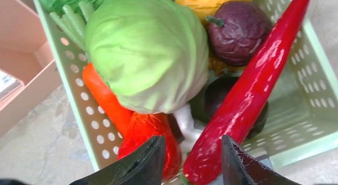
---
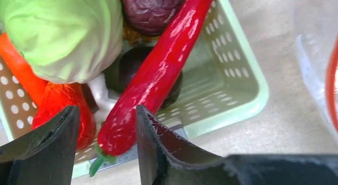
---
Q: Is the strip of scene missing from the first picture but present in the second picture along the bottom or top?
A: bottom
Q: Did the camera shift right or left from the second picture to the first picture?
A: left
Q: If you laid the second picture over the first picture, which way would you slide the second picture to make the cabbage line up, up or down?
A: down
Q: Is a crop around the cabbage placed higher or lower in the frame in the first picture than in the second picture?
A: lower
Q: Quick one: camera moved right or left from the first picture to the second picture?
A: right
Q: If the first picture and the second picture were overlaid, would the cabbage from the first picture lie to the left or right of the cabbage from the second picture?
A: right
